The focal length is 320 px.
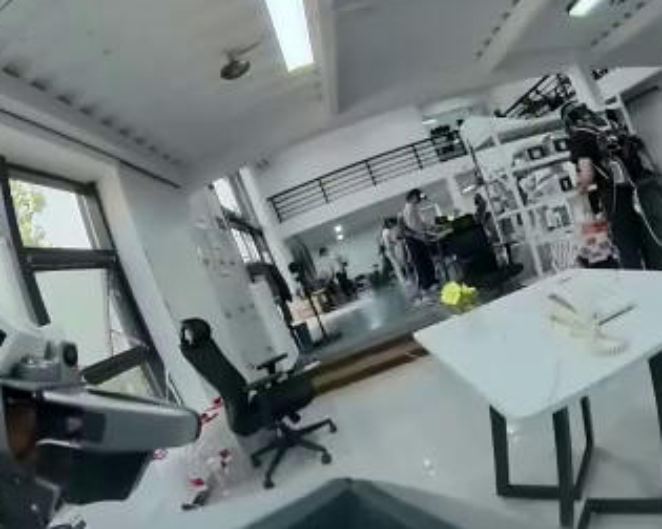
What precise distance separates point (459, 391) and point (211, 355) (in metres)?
1.67

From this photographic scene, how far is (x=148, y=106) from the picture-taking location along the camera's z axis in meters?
2.37

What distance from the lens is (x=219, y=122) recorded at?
3083 mm

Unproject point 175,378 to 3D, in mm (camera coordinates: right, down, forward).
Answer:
(-1289, 891, 2356)

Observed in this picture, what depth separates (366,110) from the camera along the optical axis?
3.51 metres

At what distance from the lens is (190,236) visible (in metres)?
2.37

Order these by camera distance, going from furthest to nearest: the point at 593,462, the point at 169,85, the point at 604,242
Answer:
the point at 169,85, the point at 604,242, the point at 593,462

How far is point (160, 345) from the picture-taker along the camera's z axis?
2372mm

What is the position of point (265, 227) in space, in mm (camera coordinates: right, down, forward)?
(-1045, -601, 5158)

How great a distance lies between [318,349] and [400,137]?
11.621 ft

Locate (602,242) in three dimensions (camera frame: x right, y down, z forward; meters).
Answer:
(2.031, -0.256, 1.960)

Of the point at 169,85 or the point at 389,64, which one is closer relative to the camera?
the point at 169,85

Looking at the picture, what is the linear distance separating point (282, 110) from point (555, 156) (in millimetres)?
2926

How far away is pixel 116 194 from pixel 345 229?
11.009ft

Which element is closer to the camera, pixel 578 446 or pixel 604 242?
pixel 578 446

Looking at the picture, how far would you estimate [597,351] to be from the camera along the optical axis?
449mm

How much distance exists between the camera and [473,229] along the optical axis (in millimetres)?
3365

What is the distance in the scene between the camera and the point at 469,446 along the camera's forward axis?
1.33 metres

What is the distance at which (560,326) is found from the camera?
637 millimetres

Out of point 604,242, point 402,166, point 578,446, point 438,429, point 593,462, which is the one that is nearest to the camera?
point 593,462

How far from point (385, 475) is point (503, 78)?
14.518 feet

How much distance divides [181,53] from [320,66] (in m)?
1.16

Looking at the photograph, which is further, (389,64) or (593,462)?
(389,64)
